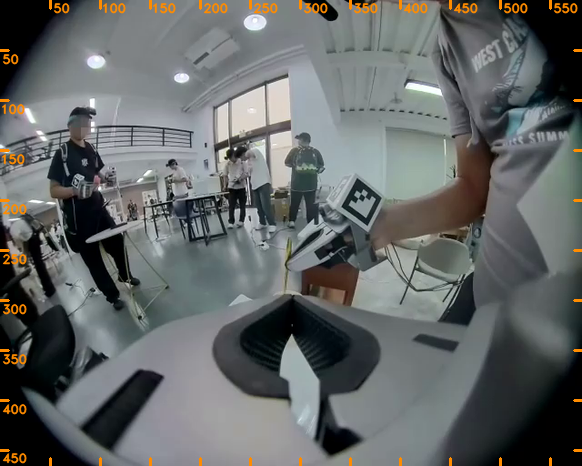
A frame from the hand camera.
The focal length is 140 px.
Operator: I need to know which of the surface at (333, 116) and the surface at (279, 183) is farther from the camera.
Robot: the surface at (279, 183)
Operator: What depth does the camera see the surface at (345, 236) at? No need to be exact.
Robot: 22 cm
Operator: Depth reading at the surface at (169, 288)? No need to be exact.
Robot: 101 cm
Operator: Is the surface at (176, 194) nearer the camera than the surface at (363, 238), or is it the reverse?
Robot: the surface at (363, 238)
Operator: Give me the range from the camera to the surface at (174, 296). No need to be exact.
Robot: 93 cm
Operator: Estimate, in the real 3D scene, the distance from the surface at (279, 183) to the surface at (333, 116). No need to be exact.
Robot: 245 cm
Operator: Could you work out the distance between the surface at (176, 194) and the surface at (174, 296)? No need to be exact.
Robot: 264 cm
